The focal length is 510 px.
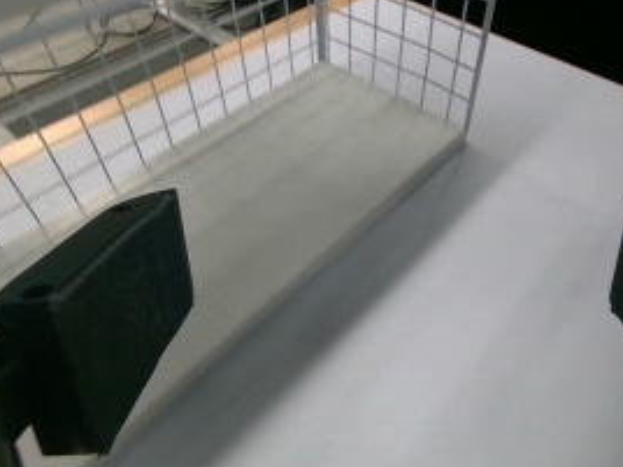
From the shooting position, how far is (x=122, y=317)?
82 millimetres

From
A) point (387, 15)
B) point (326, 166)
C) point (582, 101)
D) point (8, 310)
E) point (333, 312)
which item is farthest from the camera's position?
point (387, 15)

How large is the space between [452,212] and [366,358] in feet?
0.42

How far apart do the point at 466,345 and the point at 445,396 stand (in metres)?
0.03

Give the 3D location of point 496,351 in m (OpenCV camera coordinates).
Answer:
(0.104, 0.067, 0.275)

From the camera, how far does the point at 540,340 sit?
0.28 metres

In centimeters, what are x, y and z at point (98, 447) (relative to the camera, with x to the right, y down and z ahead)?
(-3.0, 3.1, 7.6)

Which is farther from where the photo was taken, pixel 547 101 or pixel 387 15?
pixel 387 15

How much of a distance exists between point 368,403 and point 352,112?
231 millimetres

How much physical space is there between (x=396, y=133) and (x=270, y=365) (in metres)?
0.20

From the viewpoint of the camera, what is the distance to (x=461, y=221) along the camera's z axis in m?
0.34

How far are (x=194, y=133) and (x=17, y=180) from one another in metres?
0.13

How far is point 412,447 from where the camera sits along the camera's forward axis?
0.804 feet

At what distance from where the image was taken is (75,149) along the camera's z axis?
0.41 metres

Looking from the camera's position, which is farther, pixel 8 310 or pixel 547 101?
pixel 547 101

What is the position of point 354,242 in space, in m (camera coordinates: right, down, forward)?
(0.029, 0.006, 0.332)

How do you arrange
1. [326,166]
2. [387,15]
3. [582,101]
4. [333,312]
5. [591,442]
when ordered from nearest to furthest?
[591,442], [333,312], [326,166], [582,101], [387,15]

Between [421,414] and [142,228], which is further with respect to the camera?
[421,414]

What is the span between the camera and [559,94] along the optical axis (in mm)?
431

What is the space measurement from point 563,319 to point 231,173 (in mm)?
237

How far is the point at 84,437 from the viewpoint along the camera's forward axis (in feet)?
0.25

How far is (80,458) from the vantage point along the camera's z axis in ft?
0.79

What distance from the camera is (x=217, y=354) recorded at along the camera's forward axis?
0.27 meters
